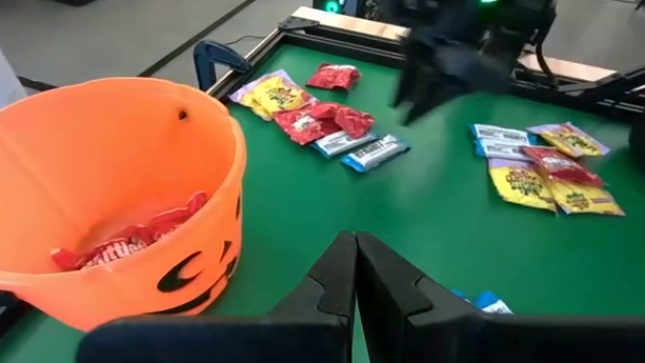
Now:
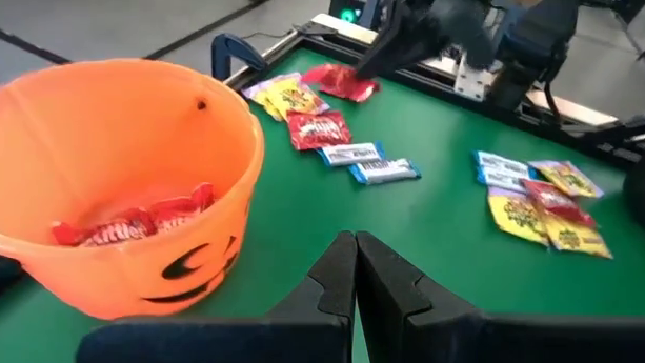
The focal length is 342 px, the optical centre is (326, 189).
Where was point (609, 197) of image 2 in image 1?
[616, 153]
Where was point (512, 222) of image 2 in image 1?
[516, 192]
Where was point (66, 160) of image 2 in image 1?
[58, 187]
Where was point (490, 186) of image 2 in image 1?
[490, 158]
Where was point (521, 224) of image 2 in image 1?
[525, 193]
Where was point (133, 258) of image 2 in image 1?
[122, 275]
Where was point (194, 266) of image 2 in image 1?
[190, 276]
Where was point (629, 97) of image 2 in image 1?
[632, 48]
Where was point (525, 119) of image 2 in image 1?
[520, 85]
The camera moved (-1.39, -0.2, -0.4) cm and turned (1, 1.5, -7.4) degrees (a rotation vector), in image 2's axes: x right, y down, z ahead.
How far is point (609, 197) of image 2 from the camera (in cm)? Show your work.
Match in image 1: (616, 153)
Lens distortion: small
Without the rotation = (616, 153) rotated by (-1, -1.5, 7.4) degrees = (603, 196)
Shift in x = 603 - 609 = -6 px, too small to triangulate
Estimated depth ≈ 47.7 cm
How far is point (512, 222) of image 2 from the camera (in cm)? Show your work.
Match in image 1: (516, 192)
Lens distortion: small
Without the rotation = (516, 192) rotated by (-1, -1.5, 7.4) degrees = (502, 221)
Shift in x = 502 - 512 = -10 px
Pixels from centre = 502 - 326 = 176 px
Depth = (focal length × move right - pixels from centre × move ahead) / shift = (342 × (-1.39) - 176 × (-0.4)) / (-10) = (-475.38 - (-70.4)) / (-10) = -404.98 / (-10) = 40.5 cm
